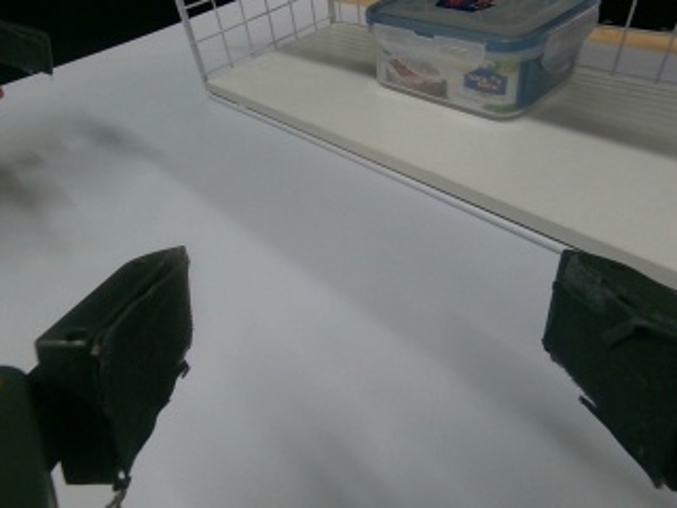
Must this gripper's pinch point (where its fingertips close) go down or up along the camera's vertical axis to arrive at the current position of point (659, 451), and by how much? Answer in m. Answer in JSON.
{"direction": "down", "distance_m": 0.024}

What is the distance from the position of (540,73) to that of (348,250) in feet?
0.496

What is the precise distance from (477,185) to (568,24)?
10.3 cm

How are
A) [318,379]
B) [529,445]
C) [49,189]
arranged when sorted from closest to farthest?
[529,445] → [318,379] → [49,189]

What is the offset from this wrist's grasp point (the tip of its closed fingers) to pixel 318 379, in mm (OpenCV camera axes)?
(-13, 43, 68)

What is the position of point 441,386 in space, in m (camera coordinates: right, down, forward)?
(0.038, 0.049, 0.173)

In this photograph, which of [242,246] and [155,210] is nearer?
[242,246]

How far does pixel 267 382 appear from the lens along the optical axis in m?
0.183

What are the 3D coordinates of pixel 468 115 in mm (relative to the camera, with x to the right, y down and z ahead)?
(80, -86, 288)

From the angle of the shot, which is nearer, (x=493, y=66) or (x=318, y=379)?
(x=318, y=379)

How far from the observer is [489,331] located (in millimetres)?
189

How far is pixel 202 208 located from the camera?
10.84 inches

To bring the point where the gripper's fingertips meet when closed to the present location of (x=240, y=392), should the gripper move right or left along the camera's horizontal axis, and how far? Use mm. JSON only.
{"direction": "left", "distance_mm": 44}

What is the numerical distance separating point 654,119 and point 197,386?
276 mm

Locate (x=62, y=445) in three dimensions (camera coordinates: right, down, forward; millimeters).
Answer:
(-37, 25, 59)

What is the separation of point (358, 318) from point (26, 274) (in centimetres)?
19.0

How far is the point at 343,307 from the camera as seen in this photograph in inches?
8.14

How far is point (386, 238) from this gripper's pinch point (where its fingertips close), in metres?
0.127

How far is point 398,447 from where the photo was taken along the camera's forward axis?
0.158 metres

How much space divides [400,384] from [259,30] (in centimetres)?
46.7

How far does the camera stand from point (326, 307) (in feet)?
0.682

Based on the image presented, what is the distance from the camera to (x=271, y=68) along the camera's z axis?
38.6 centimetres

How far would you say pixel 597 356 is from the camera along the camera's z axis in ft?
0.275

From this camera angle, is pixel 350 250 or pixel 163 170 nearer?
pixel 350 250

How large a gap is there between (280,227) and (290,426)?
117 millimetres

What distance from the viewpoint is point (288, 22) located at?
512 mm

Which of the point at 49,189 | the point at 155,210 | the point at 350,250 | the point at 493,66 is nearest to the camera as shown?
the point at 350,250
